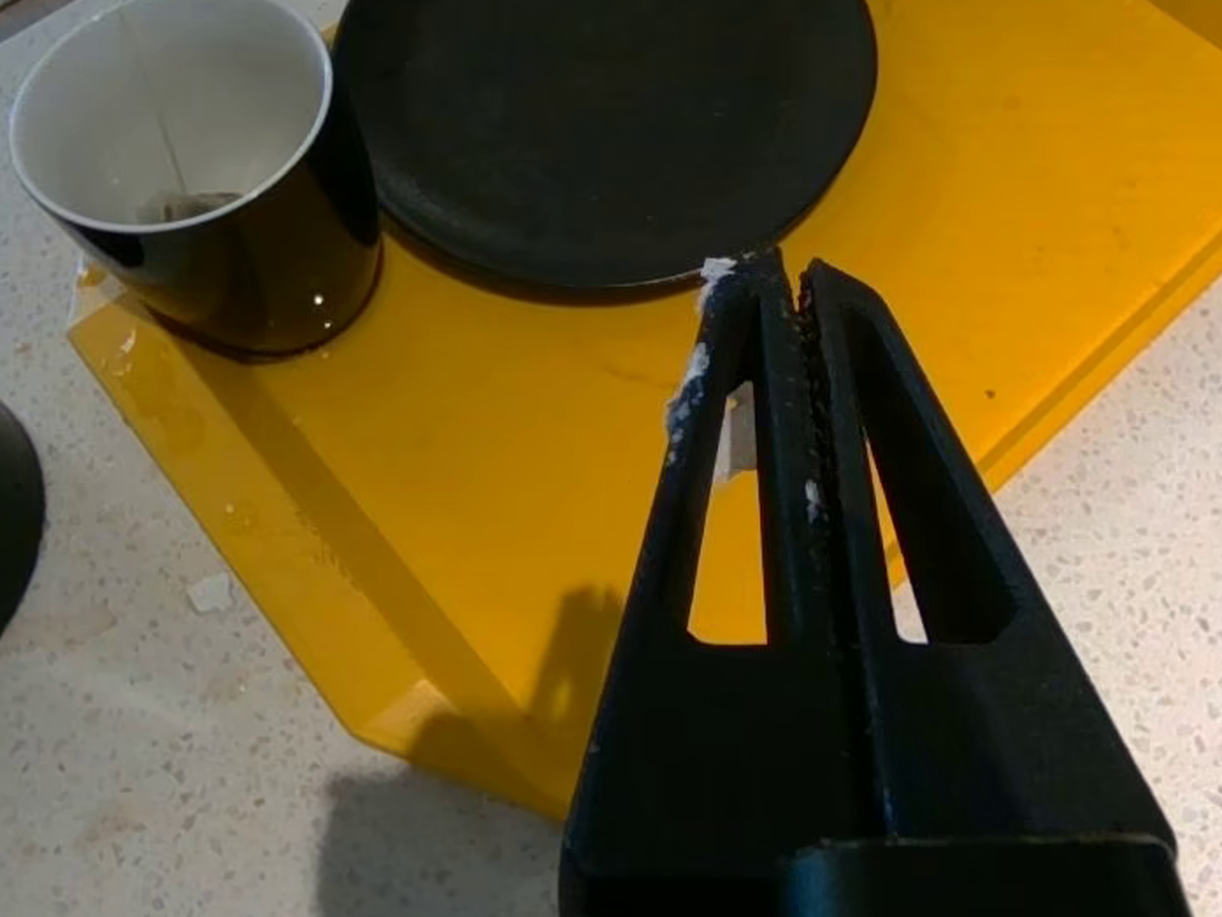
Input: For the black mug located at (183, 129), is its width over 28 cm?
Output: No
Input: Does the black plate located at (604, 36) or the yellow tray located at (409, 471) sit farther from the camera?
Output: black plate
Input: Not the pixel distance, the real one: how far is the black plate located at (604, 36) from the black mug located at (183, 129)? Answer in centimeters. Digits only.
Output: 15.8
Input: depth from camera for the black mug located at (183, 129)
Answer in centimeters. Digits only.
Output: 36.9
